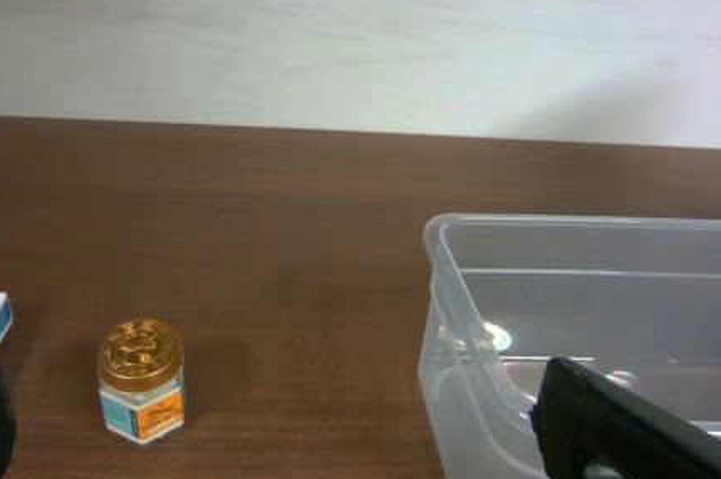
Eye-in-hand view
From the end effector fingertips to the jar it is 176 millimeters.
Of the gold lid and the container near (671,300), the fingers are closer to the gold lid.
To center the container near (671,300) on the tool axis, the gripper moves 223 millimeters to the right and 115 millimeters down.
